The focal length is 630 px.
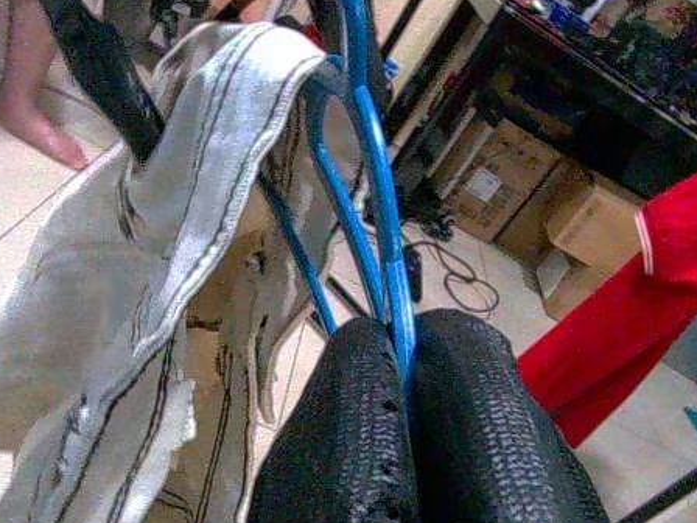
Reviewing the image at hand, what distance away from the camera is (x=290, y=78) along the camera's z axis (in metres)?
0.132

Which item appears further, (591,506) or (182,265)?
(182,265)

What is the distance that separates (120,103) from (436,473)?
15.6 cm

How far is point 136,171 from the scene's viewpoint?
185 millimetres

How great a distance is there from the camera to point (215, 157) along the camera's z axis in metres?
0.139

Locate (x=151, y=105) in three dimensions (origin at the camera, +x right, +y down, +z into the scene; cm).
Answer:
(-6.0, -4.7, 18.8)

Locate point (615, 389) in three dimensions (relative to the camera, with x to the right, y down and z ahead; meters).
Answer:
(0.435, 0.209, 1.012)

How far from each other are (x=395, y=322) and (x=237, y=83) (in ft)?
0.258

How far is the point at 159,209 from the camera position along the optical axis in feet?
0.573

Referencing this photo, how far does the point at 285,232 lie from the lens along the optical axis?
0.539ft

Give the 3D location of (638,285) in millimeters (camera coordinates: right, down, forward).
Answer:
(405, 33, 868)

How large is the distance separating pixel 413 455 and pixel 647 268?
33.89 inches

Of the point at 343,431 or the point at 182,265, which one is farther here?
the point at 182,265

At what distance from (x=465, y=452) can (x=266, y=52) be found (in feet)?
0.349

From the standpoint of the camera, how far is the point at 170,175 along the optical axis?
0.162 m

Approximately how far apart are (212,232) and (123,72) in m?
0.081

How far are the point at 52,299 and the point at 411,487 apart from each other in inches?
7.87

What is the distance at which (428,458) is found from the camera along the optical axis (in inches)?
2.65

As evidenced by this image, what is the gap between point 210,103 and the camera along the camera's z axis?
0.465 ft

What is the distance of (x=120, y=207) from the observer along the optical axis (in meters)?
0.197
